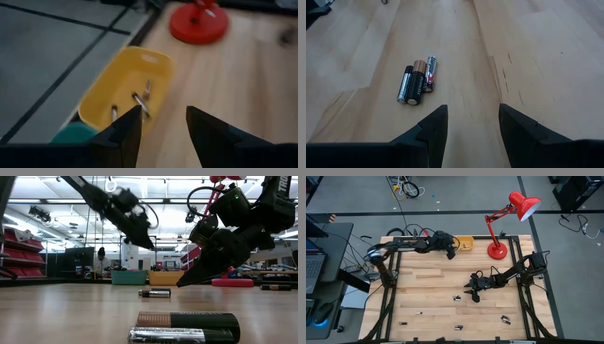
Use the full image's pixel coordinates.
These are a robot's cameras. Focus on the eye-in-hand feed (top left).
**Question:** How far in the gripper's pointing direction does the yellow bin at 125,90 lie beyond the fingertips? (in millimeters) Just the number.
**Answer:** 166

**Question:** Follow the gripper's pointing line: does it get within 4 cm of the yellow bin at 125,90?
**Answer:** no

